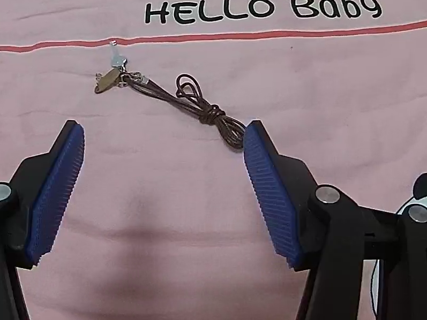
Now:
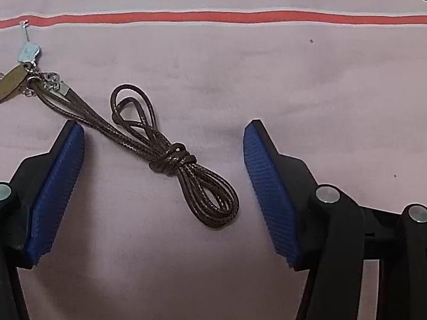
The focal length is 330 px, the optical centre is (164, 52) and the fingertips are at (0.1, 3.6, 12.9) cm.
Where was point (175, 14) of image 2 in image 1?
[211, 35]
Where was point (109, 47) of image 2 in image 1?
[172, 57]
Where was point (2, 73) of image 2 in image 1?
[101, 74]
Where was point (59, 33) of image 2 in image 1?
[138, 49]
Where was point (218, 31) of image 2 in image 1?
[236, 45]
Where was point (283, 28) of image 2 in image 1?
[276, 42]
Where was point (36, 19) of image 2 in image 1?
[121, 40]
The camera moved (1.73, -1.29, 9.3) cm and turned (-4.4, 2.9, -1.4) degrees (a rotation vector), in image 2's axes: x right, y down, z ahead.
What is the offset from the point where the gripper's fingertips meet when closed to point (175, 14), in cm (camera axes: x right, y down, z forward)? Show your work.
In image 1: (211, 35)
Lens distortion: small
Corrected for the turn = (211, 35) rotated by (4.4, -2.9, 1.4) degrees = (195, 11)
Parallax in x = 195 − 175 = 20 px
Pixels from centre = 195 − 164 = 31 px
Depth = (focal length × move right − pixels from centre × move ahead) ÷ parallax = (330 × 1.73 − 31 × 9.3) ÷ 20 = (570.9 − 288.3) ÷ 20 = 282.6 ÷ 20 = 14.1 cm
Right of the camera = (x − centre x) × depth ÷ focal length = (175 − 164) × 14.1 ÷ 330 = 0.5 cm
Down from the camera = (y − centre y) × depth ÷ focal length = (14 − 52) × 14.1 ÷ 330 = -1.6 cm
Offset = (right, down, depth) − fingertips = (0.5, -1.6, 14.1) − (0.1, 3.6, 12.9) = (0.4, -5.2, 1.2) cm
Between the fingers? no
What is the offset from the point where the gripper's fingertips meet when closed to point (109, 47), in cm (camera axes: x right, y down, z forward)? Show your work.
In image 1: (172, 57)
Lens distortion: small
Corrected for the turn = (172, 57) rotated by (4.4, -2.9, 1.4) degrees = (155, 32)
Parallax in x = 155 − 109 = 46 px
Pixels from centre = 155 − 164 = -9 px
Depth = (focal length × move right − pixels from centre × move ahead) ÷ parallax = (330 × 1.73 − (-9) × 9.3) ÷ 46 = (570.9 − (-83.7)) ÷ 46 = 654.6 ÷ 46 = 14.2 cm
Right of the camera = (x − centre x) × depth ÷ focal length = (109 − 164) × 14.2 ÷ 330 = -2.4 cm
Down from the camera = (y − centre y) × depth ÷ focal length = (47 − 52) × 14.2 ÷ 330 = -0.2 cm
Offset = (right, down, depth) − fingertips = (-2.4, -0.2, 14.2) − (0.1, 3.6, 12.9) = (-2.5, -3.8, 1.3) cm
Between the fingers? no
